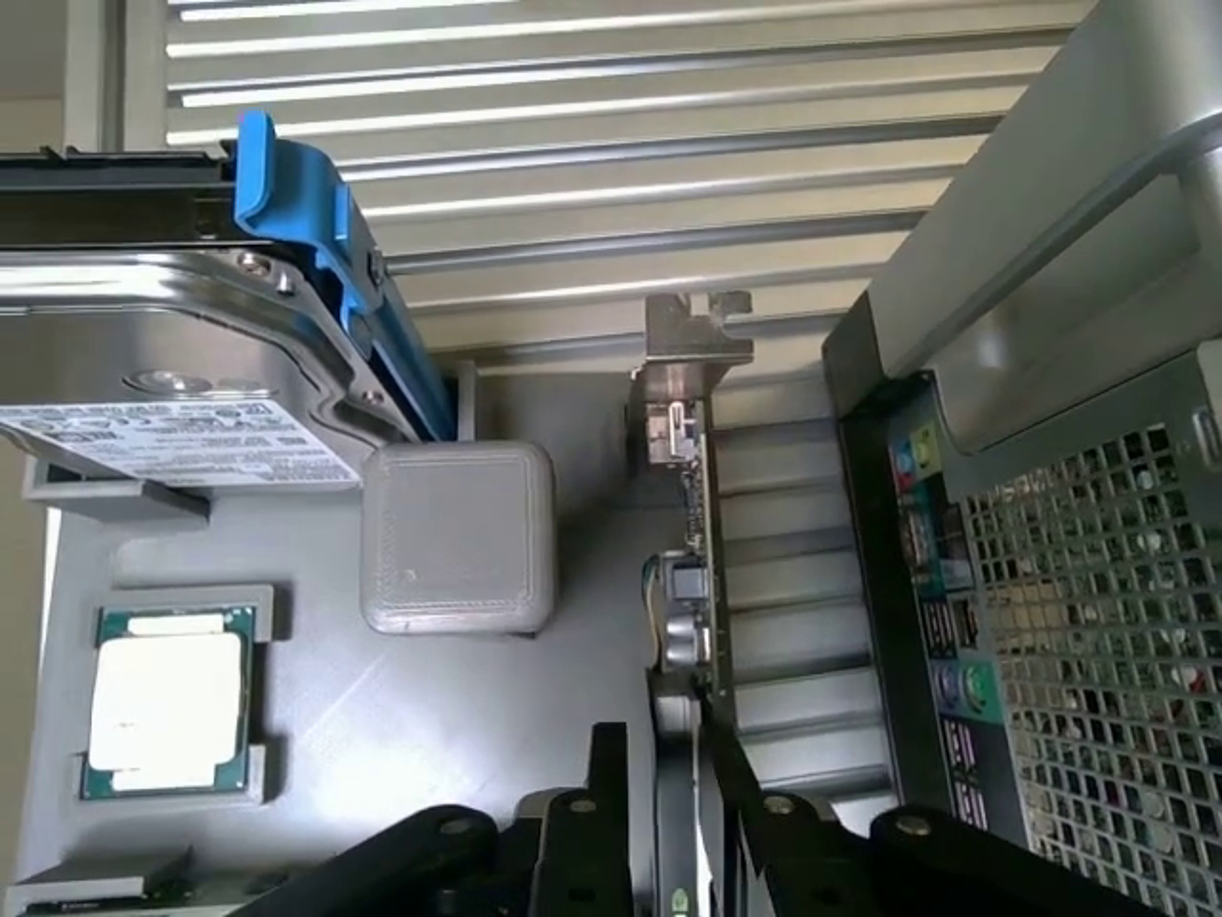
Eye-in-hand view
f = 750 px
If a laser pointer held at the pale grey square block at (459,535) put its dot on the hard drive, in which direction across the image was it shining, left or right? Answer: Left.
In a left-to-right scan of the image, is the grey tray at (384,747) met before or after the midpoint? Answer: Before.
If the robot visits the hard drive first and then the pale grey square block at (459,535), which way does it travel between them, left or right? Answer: Right.
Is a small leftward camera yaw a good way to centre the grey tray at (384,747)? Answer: Yes.
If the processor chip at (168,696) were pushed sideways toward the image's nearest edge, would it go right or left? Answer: Left.
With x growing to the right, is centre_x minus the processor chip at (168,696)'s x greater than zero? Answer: Yes.
